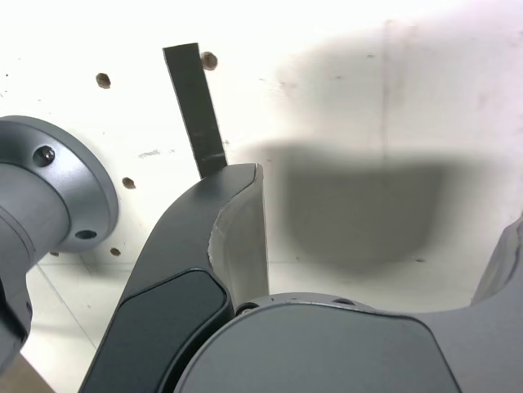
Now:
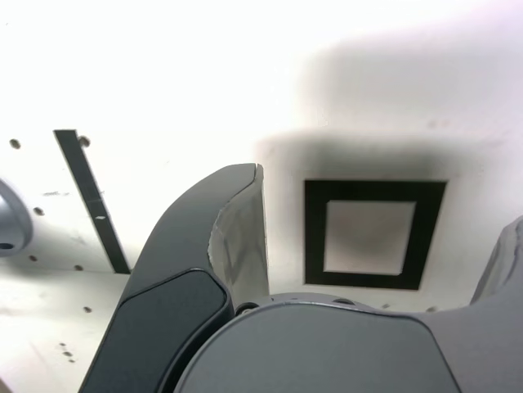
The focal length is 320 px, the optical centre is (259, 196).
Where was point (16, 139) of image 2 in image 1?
[105, 73]
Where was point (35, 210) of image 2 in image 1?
[125, 180]
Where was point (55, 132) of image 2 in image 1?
[164, 51]
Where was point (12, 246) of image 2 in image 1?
[94, 235]
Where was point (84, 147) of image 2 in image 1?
[207, 71]
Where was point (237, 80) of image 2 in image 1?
out of view
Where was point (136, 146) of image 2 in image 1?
[292, 59]
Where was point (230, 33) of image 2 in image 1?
out of view
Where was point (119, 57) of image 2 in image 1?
out of view
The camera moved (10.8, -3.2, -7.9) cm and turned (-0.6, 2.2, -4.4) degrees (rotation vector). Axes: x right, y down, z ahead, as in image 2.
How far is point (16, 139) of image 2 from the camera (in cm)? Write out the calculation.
Same point in image 1: (105, 73)
Lens distortion: small
Without the rotation = (105, 73) rotated by (0.6, -2.2, 4.4) degrees = (99, 55)
Shift in y = 55 - 139 = -84 px
Pixels from centre = 55 - 196 = -141 px
Depth = (focal length * move down - pixels from centre * move ahead) / shift = (320 * (-3.2) - (-141) * (-7.9)) / (-84) = (-1024 - 1113.9) / (-84) = -2137.9 / (-84) = 25.5 cm
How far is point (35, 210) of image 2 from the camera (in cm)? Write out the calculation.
Same point in image 1: (125, 180)
Lens distortion: small
Without the rotation = (125, 180) rotated by (0.6, -2.2, 4.4) degrees = (112, 165)
Shift in x = 112 - 35 = 77 px
Pixels from centre = 112 - 259 = -147 px
Depth = (focal length * move right - pixels from centre * move ahead) / shift = (320 * 10.8 - (-147) * (-7.9)) / 77 = (3456 - 1161.3) / 77 = 2294.7 / 77 = 29.8 cm
